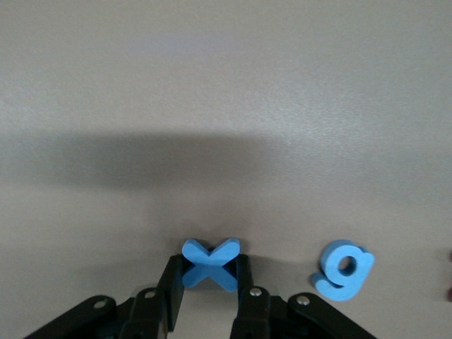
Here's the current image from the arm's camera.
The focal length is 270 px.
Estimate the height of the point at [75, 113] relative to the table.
~0.0 cm
